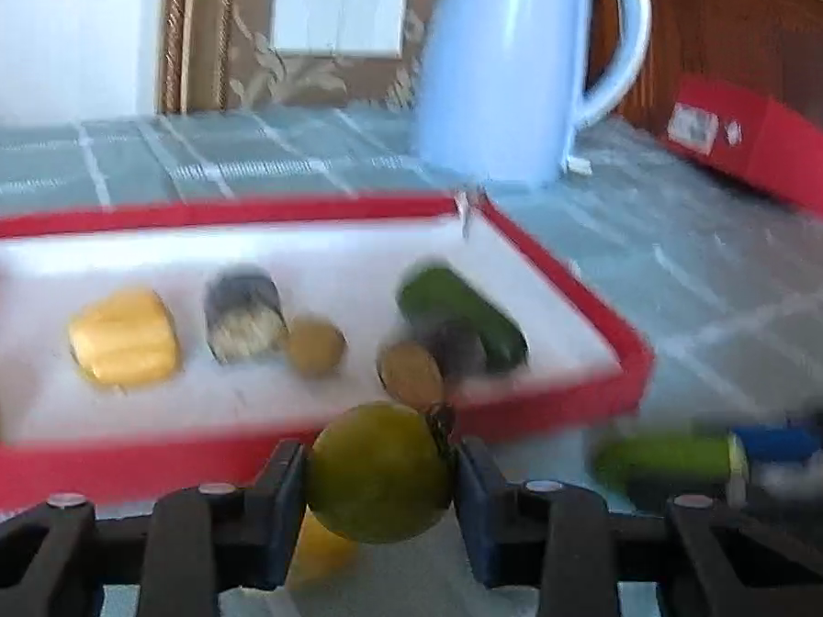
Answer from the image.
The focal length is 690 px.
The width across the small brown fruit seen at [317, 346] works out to 1 inch.
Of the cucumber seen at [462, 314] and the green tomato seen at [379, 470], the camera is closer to the green tomato.
